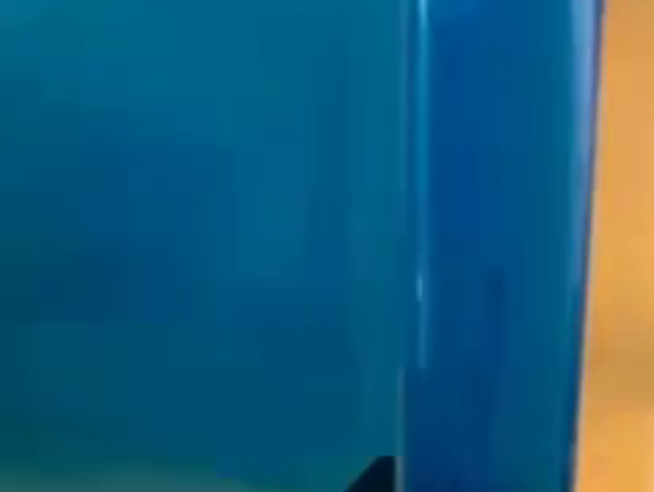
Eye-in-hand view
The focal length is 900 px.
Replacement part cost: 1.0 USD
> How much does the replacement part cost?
1.0 USD
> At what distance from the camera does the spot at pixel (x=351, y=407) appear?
approximately 8.5 inches
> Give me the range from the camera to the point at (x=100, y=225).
approximately 7.6 inches
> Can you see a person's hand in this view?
No, there is no hand in view.
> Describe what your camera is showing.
A blurry close-up of a smooth, shiny blue object fills most of the view, with a lighter warm-toned surface beside it and a small dark shape at the bottom.
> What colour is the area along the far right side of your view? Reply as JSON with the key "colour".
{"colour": "orange-tan"}
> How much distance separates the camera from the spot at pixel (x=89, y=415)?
approximately 7.6 inches
